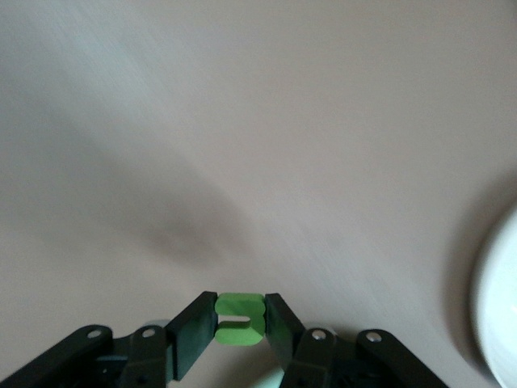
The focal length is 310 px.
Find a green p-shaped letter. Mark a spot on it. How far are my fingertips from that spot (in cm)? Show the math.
Where the fingertips would meet: at (241, 315), depth ≈ 16.4 cm
Green p-shaped letter: at (246, 333), depth ≈ 14.3 cm
Ahead = object depth − fingertip depth = 14.3 − 16.4 = -2.1 cm
Right of the fingertips ≈ 0.4 cm
Down from the fingertips ≈ 0.0 cm
Straight-line distance = √(ahead² + right² + down²) = √((-2.1)² + 0.4² + 0.0²) = 2.1 cm
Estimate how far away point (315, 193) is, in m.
0.225
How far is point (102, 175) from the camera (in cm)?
20.1
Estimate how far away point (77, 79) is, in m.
0.194
